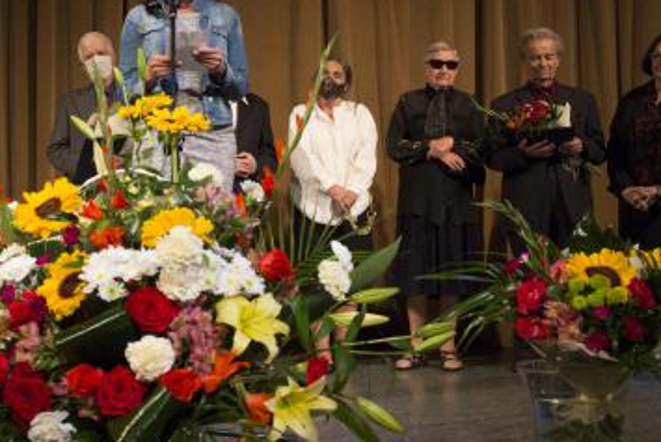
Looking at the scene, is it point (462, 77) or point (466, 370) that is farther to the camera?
point (462, 77)

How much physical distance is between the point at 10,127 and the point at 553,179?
298 cm

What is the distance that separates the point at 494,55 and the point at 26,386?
4.51m

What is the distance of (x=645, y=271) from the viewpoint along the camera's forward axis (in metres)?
2.22

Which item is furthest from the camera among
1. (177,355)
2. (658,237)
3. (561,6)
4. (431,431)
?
(561,6)

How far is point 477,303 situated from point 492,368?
116 inches

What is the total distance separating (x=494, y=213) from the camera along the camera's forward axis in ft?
19.0

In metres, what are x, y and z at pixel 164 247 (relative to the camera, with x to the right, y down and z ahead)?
(-0.24, 0.04, 1.69)

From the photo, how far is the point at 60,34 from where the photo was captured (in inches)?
243

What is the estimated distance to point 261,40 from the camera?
19.9 feet

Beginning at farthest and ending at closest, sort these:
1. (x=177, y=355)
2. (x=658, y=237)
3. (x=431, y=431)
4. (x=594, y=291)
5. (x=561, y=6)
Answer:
(x=561, y=6) → (x=658, y=237) → (x=431, y=431) → (x=594, y=291) → (x=177, y=355)

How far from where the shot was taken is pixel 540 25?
593 centimetres

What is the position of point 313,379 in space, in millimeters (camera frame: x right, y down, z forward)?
(-25, 234, 1740)

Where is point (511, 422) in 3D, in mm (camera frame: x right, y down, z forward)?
(558, 623, 3695)

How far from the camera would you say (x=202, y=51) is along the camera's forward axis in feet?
10.4

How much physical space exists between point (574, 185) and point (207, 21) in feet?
6.73

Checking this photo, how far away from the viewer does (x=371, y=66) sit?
6.00 meters

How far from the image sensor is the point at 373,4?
6.02 metres

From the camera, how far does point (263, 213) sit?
6.60 ft

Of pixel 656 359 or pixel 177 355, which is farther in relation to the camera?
pixel 656 359

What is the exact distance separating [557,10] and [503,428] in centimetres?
295

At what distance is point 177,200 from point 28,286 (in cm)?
27
